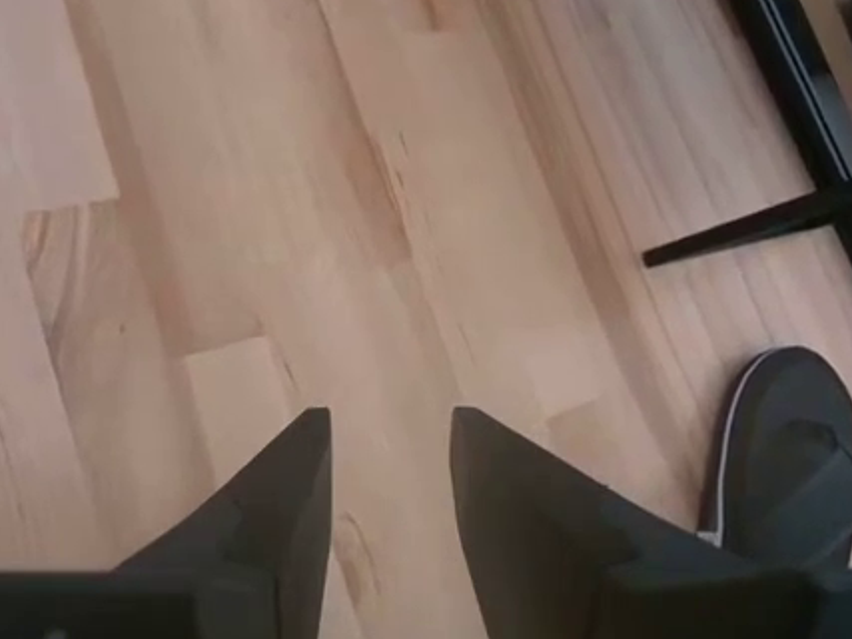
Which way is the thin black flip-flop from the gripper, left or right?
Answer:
right
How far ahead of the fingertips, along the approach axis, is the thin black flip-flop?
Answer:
approximately 192 mm
